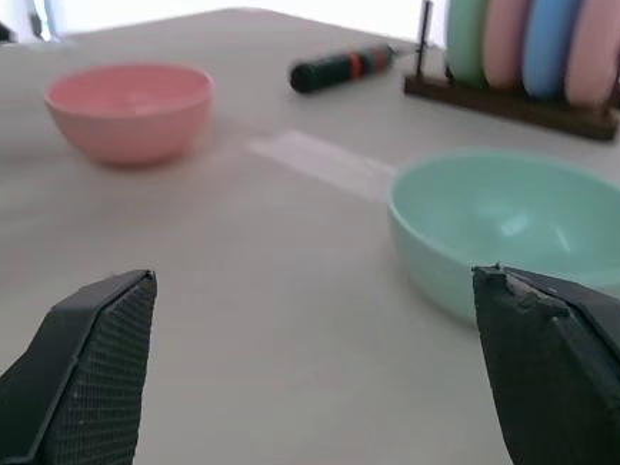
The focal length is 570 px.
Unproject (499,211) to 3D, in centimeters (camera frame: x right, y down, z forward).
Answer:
(11.1, -1.2, 34.1)

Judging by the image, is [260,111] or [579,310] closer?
[579,310]

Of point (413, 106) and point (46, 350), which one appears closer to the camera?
point (46, 350)

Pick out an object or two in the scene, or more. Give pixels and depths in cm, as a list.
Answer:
- green bowl (523, 226): 33.8 cm

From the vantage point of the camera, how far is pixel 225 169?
43.2cm

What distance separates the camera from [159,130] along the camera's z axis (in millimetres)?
391

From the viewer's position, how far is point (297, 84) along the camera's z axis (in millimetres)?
578

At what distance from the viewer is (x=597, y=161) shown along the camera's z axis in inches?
19.03

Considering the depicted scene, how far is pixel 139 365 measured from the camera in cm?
9.0

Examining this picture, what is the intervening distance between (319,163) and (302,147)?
32 mm

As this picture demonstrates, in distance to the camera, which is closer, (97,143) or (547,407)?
(547,407)

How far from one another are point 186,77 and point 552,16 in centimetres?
30.2

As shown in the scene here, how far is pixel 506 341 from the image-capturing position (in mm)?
90

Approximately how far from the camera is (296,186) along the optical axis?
0.411m

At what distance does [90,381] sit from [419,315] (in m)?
0.243

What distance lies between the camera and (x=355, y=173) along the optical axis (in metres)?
0.436

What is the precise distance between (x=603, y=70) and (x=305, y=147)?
0.256 meters

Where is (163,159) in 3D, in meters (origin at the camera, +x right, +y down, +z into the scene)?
(-0.114, -0.057, 0.430)
